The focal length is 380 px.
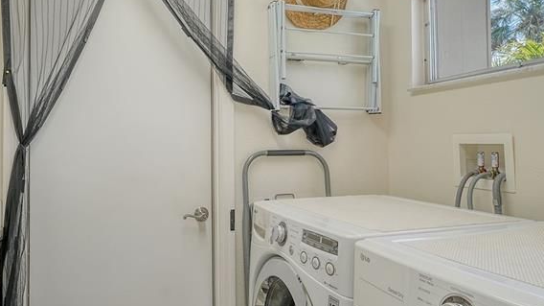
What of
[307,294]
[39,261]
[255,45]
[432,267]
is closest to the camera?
[432,267]

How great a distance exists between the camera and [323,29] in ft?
6.64

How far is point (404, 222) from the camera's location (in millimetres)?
1320

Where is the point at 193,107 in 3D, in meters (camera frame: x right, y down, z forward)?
(-0.40, -0.23, 1.85)

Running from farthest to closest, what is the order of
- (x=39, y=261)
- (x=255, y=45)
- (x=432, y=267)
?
(x=255, y=45) → (x=39, y=261) → (x=432, y=267)

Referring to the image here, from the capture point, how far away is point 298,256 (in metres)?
1.28

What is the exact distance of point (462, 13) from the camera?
199 cm

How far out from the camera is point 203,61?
1.86 meters

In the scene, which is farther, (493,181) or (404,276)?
(493,181)

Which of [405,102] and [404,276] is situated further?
[405,102]

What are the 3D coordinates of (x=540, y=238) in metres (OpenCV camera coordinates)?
(0.73, 0.23, 1.18)

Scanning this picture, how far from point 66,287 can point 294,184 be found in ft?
3.91

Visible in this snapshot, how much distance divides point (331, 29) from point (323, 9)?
0.16 meters

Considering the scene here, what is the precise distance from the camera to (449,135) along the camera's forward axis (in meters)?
1.88

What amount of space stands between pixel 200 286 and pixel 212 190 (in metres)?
0.48

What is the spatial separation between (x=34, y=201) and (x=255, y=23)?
135 centimetres

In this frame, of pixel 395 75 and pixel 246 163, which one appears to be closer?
pixel 246 163

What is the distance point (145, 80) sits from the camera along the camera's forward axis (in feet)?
5.72

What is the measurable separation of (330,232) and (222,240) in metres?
0.82

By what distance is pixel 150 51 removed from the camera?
176 cm

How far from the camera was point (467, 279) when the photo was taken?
804 mm

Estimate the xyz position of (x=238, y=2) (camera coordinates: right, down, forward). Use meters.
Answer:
(-0.18, -0.75, 1.86)

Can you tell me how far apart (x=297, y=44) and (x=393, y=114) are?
0.67 meters
